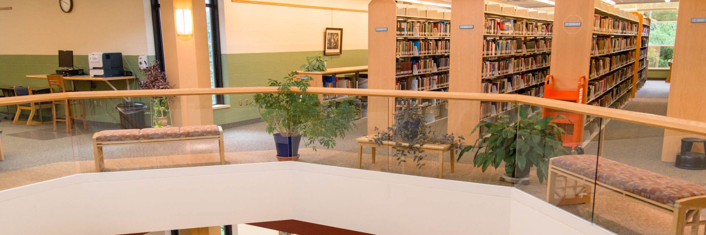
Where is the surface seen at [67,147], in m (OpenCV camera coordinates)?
(-2.79, 0.29, 4.58)

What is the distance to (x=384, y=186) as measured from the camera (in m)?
4.64

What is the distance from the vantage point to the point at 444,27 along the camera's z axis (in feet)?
28.3

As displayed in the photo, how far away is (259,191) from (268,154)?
424 mm

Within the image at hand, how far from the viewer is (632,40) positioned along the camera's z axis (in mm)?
11719

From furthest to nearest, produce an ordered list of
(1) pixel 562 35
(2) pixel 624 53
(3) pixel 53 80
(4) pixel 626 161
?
1. (2) pixel 624 53
2. (3) pixel 53 80
3. (1) pixel 562 35
4. (4) pixel 626 161

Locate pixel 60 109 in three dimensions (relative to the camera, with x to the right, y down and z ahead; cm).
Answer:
(-284, -8, 454)

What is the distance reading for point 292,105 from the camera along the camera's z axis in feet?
16.3

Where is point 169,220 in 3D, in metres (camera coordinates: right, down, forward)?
(-1.96, 1.10, 5.00)

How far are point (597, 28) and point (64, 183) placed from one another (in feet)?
25.5

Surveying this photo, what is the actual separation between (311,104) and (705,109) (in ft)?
13.8

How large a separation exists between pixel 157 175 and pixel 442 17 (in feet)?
19.2

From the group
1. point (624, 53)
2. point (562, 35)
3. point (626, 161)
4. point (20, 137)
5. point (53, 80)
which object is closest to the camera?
point (626, 161)

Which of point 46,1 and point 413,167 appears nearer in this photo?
point 413,167

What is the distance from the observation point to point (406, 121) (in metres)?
4.48

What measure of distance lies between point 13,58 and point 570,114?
30.7ft

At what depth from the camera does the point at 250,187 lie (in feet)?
16.5

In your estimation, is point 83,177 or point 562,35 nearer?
point 83,177

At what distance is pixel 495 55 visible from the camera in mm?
7586

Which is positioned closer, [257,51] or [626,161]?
[626,161]

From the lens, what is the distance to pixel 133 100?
465cm

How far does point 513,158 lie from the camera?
408 centimetres

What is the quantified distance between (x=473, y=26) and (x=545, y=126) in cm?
278
